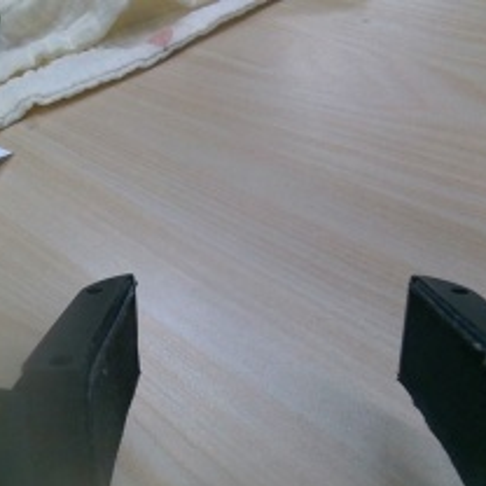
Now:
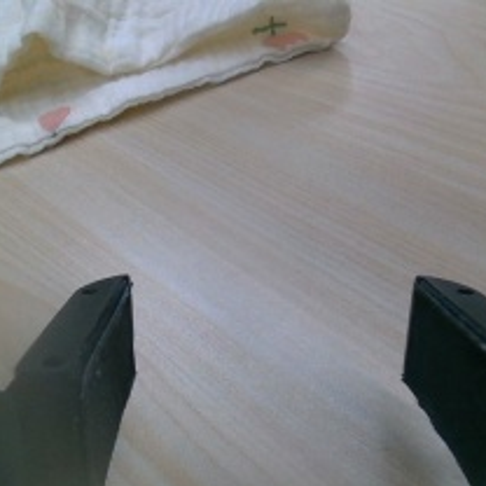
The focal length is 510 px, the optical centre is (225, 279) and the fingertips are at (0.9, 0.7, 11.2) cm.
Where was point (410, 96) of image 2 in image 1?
[358, 118]
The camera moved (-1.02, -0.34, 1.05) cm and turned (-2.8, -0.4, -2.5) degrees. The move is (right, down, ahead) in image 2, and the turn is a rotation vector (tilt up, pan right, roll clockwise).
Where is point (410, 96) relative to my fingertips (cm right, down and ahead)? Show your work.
Same point in image 1: (358, 118)
Lens distortion: small
Corrected for the turn = (358, 118) rotated by (2.8, 0.4, 2.5) degrees = (372, 96)
Shift in x = 372 - 410 = -38 px
Pixels from centre = 372 - 225 = 147 px
Depth = (focal length · move right - pixels from centre · move ahead) / shift = (510 · (-1.02) - 147 · 1.05) / (-38) = (-520.2 - 154.35) / (-38) = -674.55 / (-38) = 17.8 cm
Right of the camera = (x - centre x) · depth / focal length = (410 - 225) · 17.8 / 510 = 6.5 cm
Down from the camera = (y - centre y) · depth / focal length = (96 - 279) · 17.8 / 510 = -6.4 cm
From the fingertips = (right, down, depth) - fingertips = (6.5, -6.4, 17.8) - (0.9, 0.7, 11.2) = (5.6, -7.1, 6.6) cm
If I closed now, would that point be between the fingertips? no
